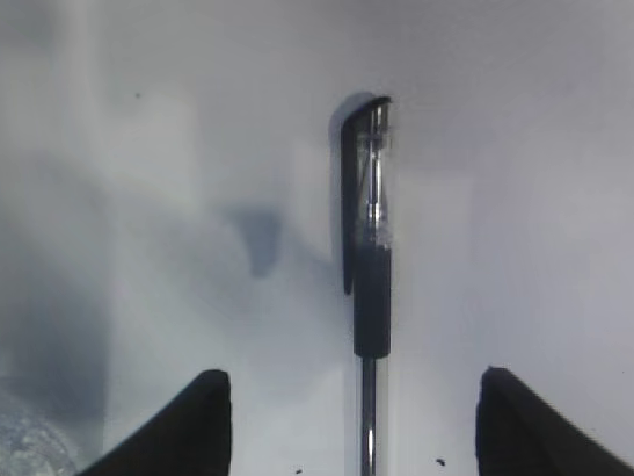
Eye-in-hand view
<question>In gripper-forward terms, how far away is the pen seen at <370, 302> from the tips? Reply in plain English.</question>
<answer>Ignoring sideways offset, the pen seen at <370, 302> is ahead of the fingertips along the gripper's axis by 3.6 centimetres.</answer>
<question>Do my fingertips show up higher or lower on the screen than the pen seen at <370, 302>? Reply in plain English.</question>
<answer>In the 2D image, the fingertips appear lower than the pen seen at <370, 302>.</answer>
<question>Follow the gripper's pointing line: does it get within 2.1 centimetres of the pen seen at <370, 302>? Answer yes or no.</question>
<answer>Yes</answer>
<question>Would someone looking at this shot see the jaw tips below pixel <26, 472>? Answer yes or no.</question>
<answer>No.</answer>
